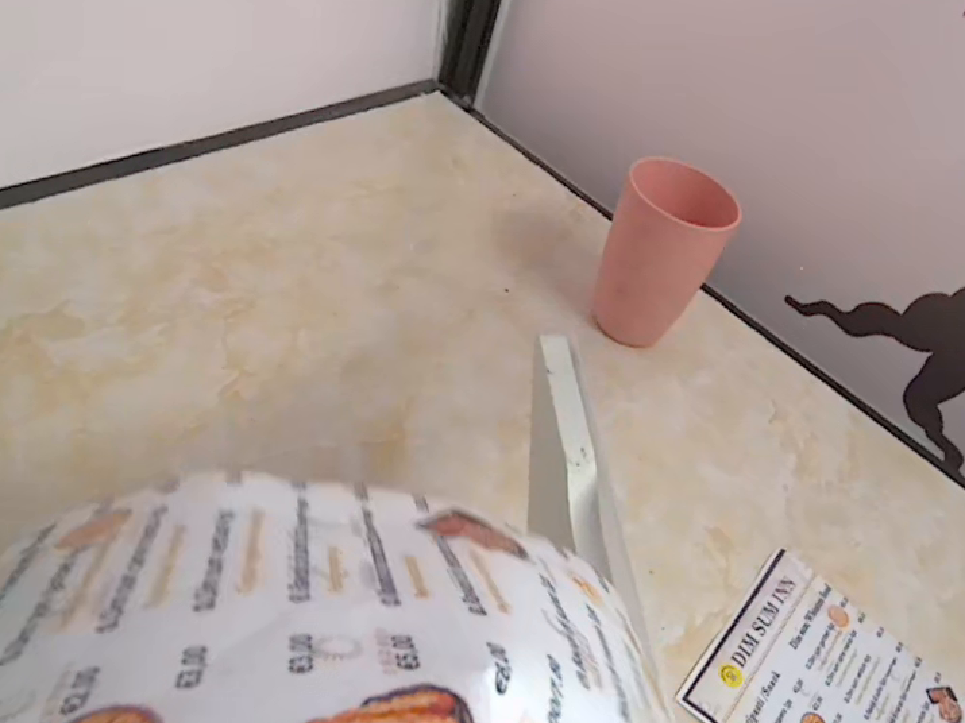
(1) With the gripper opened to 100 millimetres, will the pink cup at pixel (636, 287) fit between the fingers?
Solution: yes
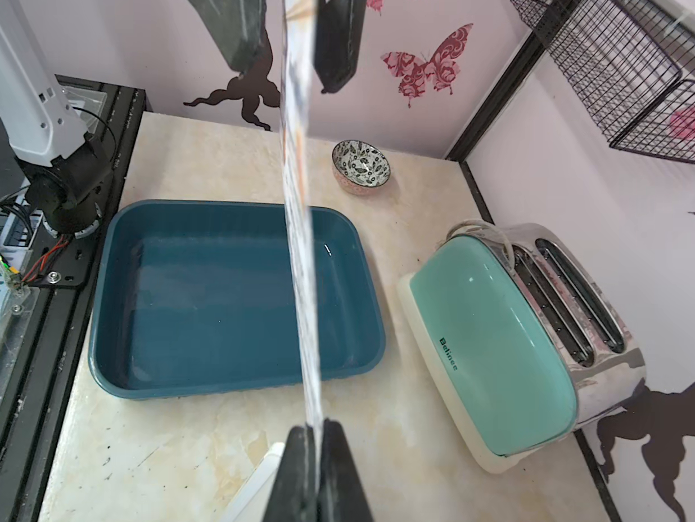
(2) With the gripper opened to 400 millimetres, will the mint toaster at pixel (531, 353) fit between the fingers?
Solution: yes
